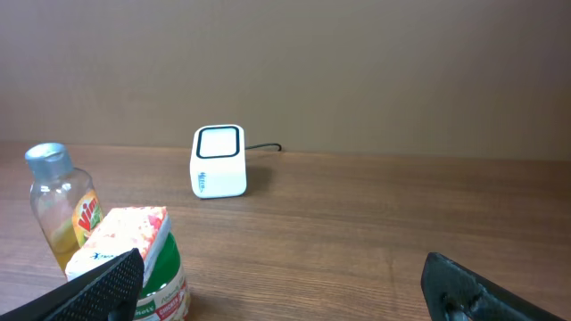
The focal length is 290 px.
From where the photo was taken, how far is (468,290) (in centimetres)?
7.2

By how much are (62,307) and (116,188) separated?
0.525m

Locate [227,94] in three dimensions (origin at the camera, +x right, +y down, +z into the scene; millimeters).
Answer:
(-118, -139, 612)

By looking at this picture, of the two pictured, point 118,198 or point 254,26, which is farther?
point 254,26

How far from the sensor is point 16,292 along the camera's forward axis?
1.052 ft

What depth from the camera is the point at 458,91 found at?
1.757 feet

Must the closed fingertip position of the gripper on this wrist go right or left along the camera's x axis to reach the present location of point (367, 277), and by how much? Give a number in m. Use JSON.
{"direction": "right", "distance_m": 0.095}

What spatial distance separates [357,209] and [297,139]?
238 mm

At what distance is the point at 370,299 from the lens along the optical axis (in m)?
0.298

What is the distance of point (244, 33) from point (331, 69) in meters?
0.182

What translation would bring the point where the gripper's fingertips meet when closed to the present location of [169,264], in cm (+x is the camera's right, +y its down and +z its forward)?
(-9.8, 5.6, 15.4)

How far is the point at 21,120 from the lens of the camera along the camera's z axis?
73.2 cm

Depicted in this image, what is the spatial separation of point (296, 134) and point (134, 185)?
33.4cm

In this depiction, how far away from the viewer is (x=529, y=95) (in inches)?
20.42

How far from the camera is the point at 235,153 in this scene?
18.98 inches

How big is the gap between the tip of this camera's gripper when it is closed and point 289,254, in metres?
0.278

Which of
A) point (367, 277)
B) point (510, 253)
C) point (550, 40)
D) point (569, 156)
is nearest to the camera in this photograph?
point (367, 277)

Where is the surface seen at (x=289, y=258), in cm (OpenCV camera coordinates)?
(0.8, 12.0, 35.4)

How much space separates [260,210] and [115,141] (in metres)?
0.481

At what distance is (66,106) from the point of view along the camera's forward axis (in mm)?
691

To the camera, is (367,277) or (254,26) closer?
(367,277)

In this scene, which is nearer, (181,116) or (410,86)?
(410,86)

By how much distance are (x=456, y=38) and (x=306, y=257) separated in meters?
0.451

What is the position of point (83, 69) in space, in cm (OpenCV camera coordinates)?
(-44.7, -20.1, 64.2)

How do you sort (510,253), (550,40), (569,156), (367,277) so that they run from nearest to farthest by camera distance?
(367,277)
(510,253)
(550,40)
(569,156)

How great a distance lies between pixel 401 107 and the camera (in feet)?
1.854

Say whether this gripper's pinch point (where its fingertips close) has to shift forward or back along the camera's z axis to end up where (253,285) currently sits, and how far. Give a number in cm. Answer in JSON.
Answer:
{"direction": "forward", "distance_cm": 22.3}
